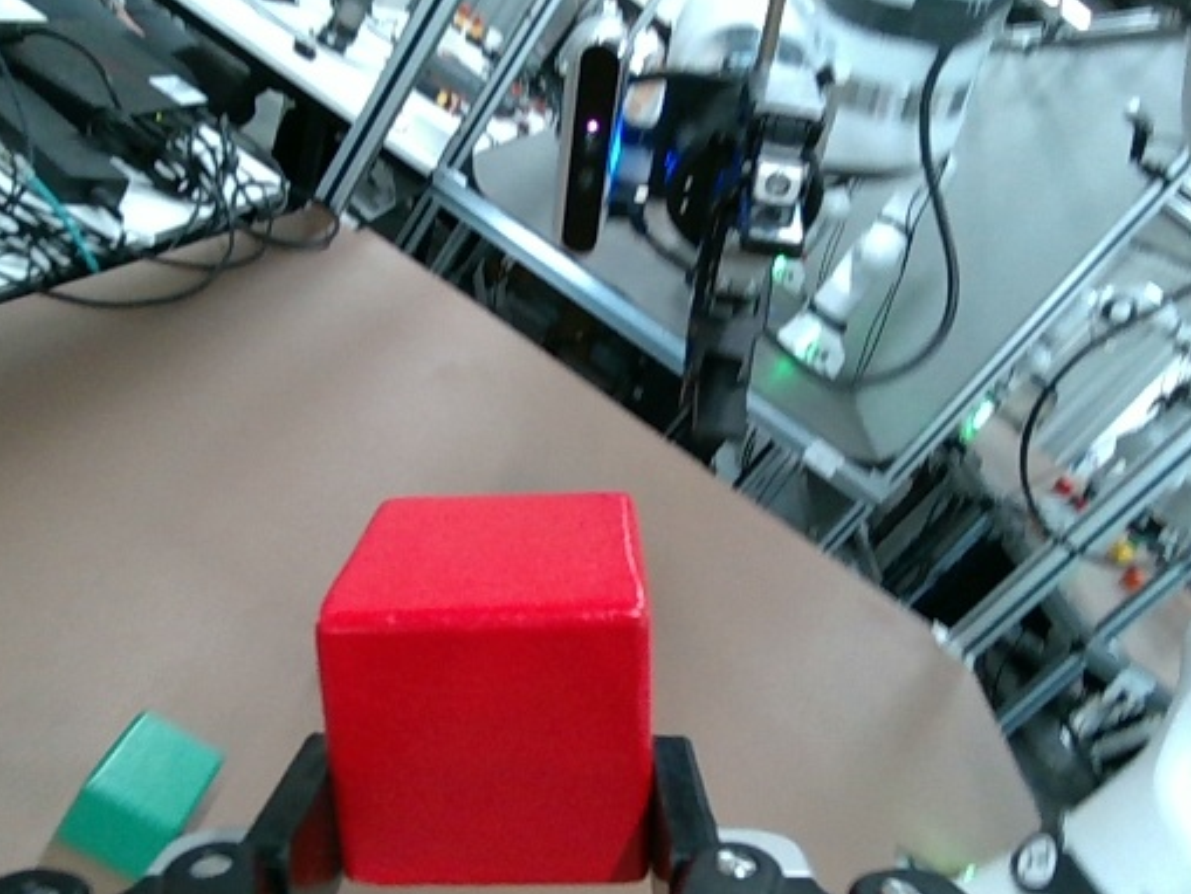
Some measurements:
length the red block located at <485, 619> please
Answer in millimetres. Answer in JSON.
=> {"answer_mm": 67}
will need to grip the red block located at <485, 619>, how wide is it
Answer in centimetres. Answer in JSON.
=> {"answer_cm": 4.8}
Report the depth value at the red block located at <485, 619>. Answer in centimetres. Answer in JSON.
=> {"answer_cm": 13.0}
